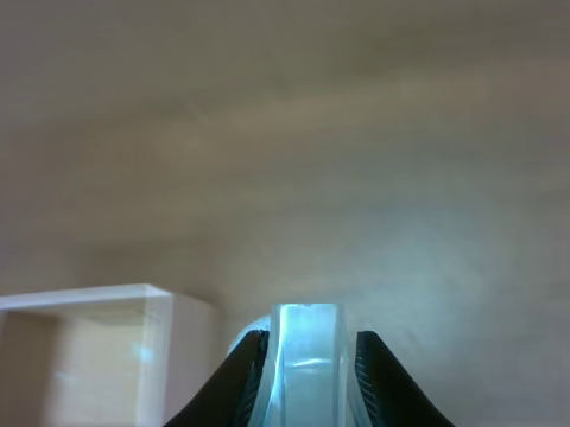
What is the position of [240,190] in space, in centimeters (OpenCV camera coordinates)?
(-5.4, -2.8, 47.6)

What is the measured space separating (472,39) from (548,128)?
12.5 cm

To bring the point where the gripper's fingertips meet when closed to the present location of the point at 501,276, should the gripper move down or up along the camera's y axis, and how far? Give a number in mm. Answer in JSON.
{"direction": "down", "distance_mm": 26}

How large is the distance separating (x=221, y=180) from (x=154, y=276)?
5.50 inches

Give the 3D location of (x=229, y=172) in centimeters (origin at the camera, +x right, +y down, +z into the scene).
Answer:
(-6.9, -5.2, 49.1)

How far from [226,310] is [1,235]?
14.66 inches

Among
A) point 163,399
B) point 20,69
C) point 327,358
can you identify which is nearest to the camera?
point 327,358

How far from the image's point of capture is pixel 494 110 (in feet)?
1.360

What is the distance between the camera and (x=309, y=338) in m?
0.076

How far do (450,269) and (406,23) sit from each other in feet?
0.811

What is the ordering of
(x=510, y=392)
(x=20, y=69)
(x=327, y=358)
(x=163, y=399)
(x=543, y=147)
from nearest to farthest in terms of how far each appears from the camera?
(x=327, y=358), (x=163, y=399), (x=510, y=392), (x=543, y=147), (x=20, y=69)

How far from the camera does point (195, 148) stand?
52.2cm

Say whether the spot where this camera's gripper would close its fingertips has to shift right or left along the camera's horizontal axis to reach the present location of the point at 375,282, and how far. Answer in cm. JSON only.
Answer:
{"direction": "right", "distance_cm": 8.6}

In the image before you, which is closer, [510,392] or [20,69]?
[510,392]

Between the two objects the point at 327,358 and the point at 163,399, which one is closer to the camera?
the point at 327,358

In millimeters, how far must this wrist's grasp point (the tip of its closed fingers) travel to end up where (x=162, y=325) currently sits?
262

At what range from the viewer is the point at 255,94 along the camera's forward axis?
19.18 inches

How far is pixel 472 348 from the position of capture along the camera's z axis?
1.106ft

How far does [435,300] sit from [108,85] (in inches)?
17.72

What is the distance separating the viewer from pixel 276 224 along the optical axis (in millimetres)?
443

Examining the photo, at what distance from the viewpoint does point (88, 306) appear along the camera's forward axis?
37.8 centimetres

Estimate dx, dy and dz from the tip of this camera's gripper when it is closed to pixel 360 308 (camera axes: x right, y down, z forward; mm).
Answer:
(70, 61, 285)

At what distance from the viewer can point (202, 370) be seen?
1.158 ft

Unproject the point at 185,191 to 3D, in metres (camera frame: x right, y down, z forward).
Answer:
(-0.125, -0.028, 0.499)

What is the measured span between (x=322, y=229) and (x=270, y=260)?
0.220ft

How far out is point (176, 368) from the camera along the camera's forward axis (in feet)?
1.032

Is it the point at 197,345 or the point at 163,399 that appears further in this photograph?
the point at 197,345
